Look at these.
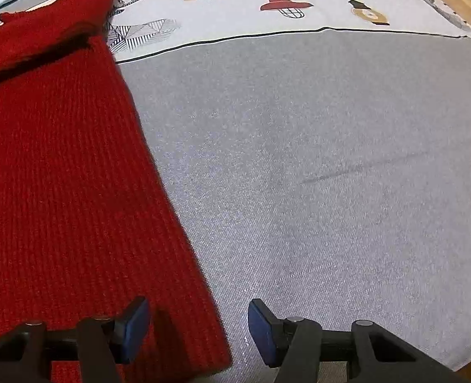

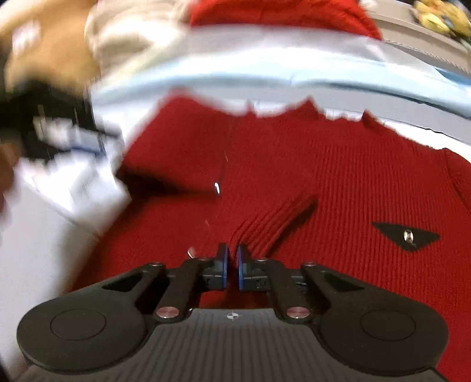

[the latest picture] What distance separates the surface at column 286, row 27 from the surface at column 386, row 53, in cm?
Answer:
about 29.2 cm
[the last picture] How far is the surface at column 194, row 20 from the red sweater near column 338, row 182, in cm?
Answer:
about 64.8 cm
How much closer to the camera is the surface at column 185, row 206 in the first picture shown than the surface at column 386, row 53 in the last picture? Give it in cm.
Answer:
18.3 cm
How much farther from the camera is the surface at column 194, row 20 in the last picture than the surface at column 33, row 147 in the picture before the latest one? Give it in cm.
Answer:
27.4 cm
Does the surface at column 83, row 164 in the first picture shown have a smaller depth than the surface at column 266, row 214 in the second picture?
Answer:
no
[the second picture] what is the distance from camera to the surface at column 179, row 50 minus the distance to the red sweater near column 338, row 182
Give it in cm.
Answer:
about 33.0 cm
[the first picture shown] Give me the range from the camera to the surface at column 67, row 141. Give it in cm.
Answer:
about 24.2 cm
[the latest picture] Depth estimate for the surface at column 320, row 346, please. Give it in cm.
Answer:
about 4.2 cm
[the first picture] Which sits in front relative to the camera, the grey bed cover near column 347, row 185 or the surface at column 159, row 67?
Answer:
the grey bed cover near column 347, row 185
